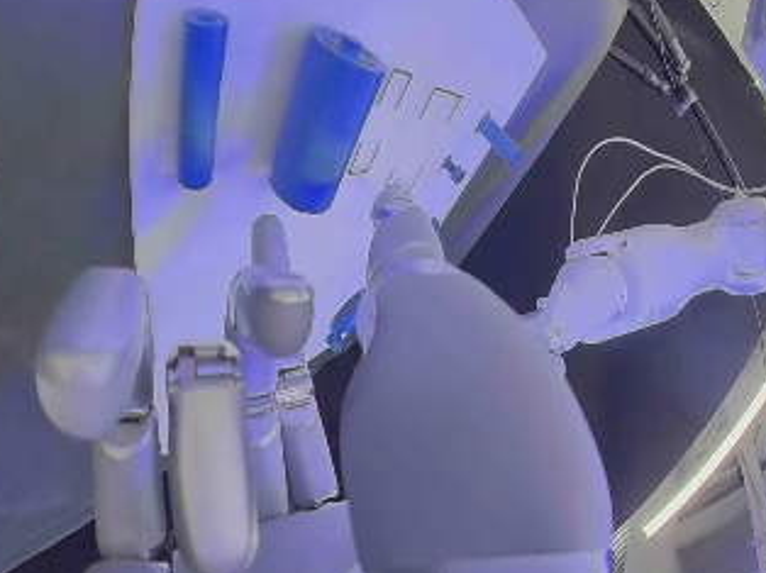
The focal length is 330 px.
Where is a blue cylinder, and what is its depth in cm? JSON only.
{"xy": [335, 88], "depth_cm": 11.2}
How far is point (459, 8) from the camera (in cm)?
15.4
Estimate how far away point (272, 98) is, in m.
0.12
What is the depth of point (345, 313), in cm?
37.7
